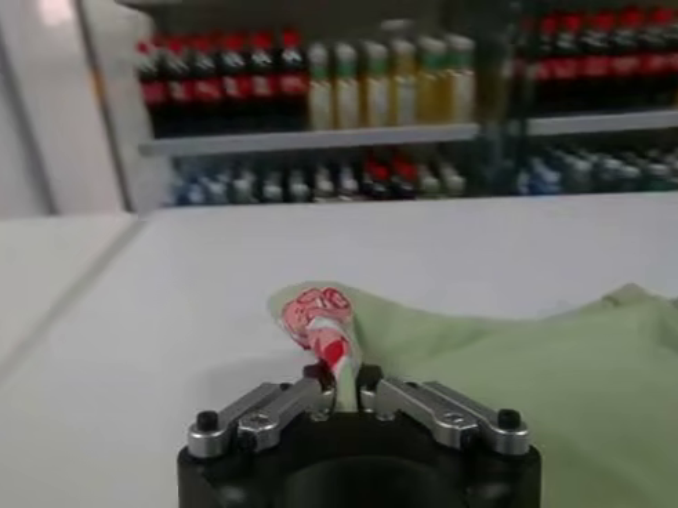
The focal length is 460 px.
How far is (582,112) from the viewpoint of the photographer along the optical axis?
1.223 meters

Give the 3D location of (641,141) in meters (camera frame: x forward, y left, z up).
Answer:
(1.471, -0.944, 0.351)

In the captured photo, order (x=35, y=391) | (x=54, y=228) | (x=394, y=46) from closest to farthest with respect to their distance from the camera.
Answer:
(x=35, y=391)
(x=54, y=228)
(x=394, y=46)

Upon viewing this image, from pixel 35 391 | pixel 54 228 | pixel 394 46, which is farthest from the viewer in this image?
pixel 394 46

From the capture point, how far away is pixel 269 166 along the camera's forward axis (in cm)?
143.3

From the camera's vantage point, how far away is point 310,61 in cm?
112.9

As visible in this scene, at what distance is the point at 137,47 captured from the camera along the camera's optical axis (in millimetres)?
1095

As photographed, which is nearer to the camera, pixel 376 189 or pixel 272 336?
pixel 272 336

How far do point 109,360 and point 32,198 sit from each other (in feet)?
6.153

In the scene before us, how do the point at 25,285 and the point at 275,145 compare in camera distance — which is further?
the point at 275,145

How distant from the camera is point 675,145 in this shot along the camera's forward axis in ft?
4.684

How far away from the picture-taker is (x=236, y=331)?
0.323 metres

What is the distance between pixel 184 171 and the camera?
4.866 feet

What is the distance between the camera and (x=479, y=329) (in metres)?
0.297

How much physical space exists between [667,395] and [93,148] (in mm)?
1891

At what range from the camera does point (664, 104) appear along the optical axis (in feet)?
4.051

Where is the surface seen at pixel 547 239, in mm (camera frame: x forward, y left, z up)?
(435, -194, 13)

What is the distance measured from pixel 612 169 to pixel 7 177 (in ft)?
7.062

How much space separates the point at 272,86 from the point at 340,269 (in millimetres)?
871

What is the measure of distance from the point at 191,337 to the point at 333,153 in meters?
1.145

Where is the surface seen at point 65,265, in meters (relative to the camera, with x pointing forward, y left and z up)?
(0.417, 0.260, -0.011)

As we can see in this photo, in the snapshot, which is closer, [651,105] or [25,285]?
[25,285]

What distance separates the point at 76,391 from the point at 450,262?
0.987 ft
